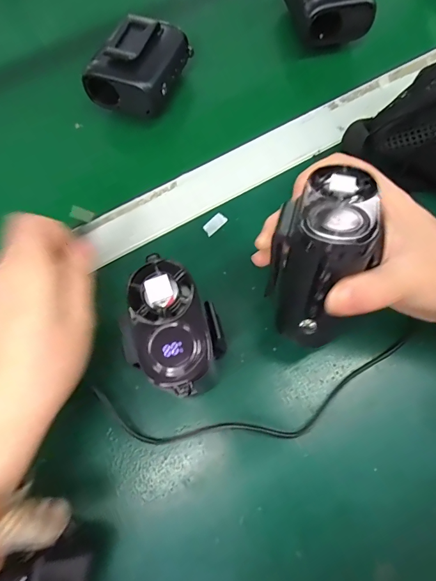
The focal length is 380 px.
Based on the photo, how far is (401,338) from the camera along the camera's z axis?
0.859 ft

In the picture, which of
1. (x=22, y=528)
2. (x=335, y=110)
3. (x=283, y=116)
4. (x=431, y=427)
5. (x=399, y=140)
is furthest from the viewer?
(x=283, y=116)

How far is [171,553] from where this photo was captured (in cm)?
22.5

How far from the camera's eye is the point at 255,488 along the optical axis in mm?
237

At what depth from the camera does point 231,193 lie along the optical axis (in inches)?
12.12

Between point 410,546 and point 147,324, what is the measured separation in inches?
8.10

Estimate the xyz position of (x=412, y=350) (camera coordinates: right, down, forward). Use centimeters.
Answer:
(13.4, 4.1, 26.1)

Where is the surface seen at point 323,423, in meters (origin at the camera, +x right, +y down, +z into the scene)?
(0.070, 0.088, 0.250)

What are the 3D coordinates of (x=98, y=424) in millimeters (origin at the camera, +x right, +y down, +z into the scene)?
(-80, 89, 252)

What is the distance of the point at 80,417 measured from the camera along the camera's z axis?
0.249 meters

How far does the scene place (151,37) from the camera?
31.7cm

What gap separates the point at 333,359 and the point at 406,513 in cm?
10.1

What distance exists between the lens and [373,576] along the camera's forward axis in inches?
8.66

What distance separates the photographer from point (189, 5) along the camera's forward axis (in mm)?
695

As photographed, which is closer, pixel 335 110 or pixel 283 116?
pixel 335 110

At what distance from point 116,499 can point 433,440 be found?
0.204 m

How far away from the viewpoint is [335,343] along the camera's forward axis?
266 millimetres

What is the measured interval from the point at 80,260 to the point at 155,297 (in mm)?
64

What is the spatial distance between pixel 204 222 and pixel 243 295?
0.231ft

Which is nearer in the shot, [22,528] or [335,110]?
[22,528]

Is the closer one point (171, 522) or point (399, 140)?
point (171, 522)

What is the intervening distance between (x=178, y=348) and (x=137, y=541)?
13.2 centimetres

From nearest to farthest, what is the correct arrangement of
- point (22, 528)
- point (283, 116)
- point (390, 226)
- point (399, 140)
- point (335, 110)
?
point (22, 528) → point (390, 226) → point (399, 140) → point (335, 110) → point (283, 116)
